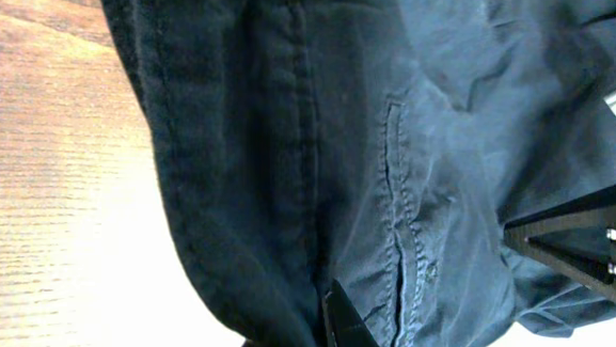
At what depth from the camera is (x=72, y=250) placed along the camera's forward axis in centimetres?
19.1

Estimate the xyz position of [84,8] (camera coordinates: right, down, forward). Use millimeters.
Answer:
(-113, -84, 175)

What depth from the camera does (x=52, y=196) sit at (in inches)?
7.26

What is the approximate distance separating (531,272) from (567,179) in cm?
8.3

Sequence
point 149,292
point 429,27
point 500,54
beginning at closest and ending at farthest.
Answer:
point 149,292
point 429,27
point 500,54

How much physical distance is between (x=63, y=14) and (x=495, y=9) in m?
0.26

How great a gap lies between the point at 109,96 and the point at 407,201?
19.0 cm

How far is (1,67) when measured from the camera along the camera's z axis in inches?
6.67

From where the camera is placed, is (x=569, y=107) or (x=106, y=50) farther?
(x=569, y=107)

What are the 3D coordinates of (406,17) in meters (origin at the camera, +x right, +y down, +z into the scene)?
(0.064, -0.101, 0.223)

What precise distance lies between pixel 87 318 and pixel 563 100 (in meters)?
0.37

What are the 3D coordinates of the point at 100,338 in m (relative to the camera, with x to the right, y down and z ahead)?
(-0.122, 0.098, 0.202)

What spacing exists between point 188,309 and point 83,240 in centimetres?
7.2

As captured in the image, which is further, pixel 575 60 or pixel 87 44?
pixel 575 60

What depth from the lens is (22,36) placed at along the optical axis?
170 mm

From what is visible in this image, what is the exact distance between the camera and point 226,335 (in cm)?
22.3

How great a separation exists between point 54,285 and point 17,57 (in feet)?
0.40

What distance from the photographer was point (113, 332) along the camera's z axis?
0.20 meters

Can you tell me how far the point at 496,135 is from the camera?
0.869 feet

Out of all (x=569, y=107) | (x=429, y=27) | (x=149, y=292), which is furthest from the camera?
(x=569, y=107)

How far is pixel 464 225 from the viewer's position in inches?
10.32

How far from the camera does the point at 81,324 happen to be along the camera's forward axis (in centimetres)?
19.8

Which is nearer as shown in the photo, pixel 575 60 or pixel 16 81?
pixel 16 81
